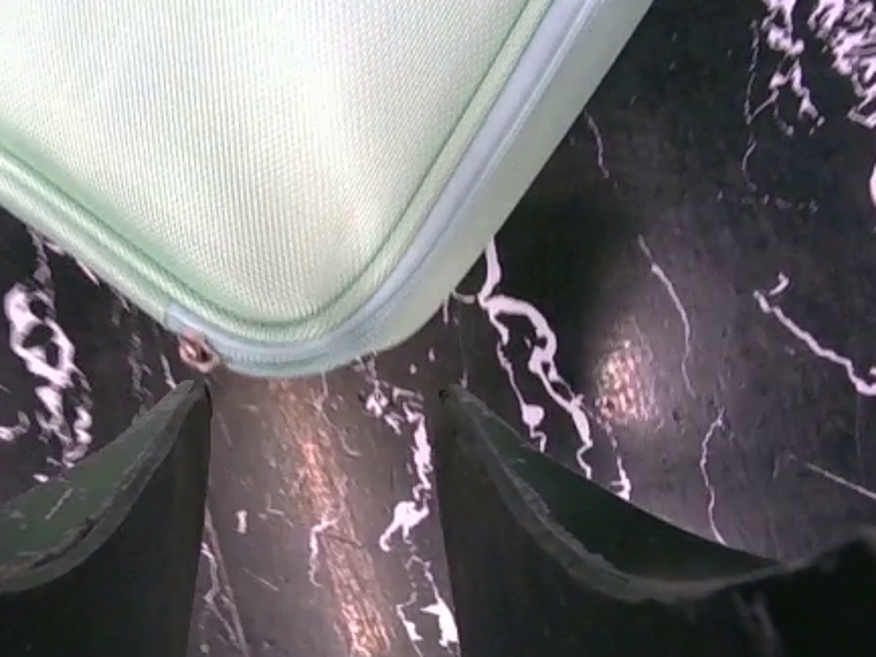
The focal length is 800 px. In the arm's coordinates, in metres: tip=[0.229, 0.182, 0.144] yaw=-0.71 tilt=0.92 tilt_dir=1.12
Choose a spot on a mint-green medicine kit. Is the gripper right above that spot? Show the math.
Mint-green medicine kit: pixel (266, 57)
Going straight down, the gripper lands at: (454, 364)
Error right in the picture ≈ -0.024 m
Error up in the picture ≈ 0.078 m
Picture right, in the arm's axes = (cos(yaw), sin(yaw)) = (cos(-0.71), sin(-0.71)) = (0.758, -0.652)
Picture up, in the arm's axes = (-sin(yaw), cos(yaw)) = (0.652, 0.758)
Move = error right × picture right + error up × picture up = -0.024 × (0.758, -0.652) + 0.078 × (0.652, 0.758) = (0.033, 0.075) m
Target = tip + move = (0.229, 0.182) + (0.033, 0.075) = (0.262, 0.257) m
Length of the move = √(0.033² + 0.075²) = 0.082 m
Lined up (within 0.02 m)? 0.082 ≥ 0.02, so no
